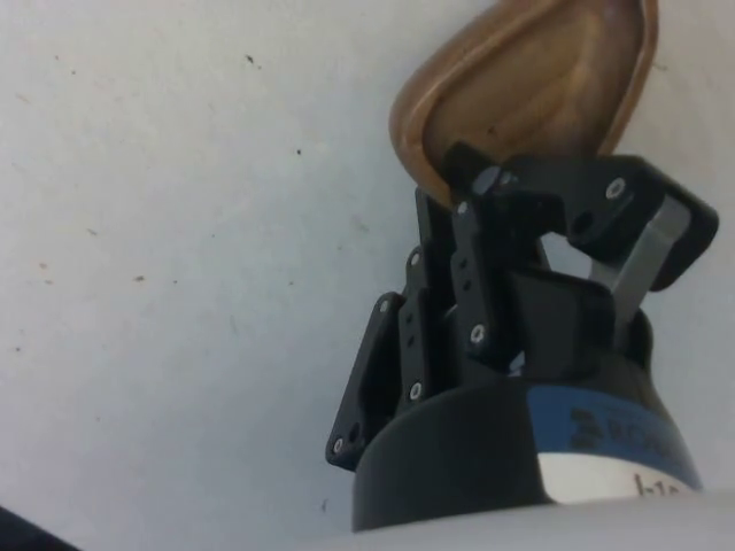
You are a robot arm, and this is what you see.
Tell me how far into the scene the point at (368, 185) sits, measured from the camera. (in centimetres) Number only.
30.2
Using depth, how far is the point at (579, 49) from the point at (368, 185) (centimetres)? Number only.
11.1
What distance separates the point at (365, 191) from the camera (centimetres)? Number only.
30.4
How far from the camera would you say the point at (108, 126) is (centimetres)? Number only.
29.9
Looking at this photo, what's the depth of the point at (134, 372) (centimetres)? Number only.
40.9
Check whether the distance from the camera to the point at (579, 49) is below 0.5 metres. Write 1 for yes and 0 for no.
1
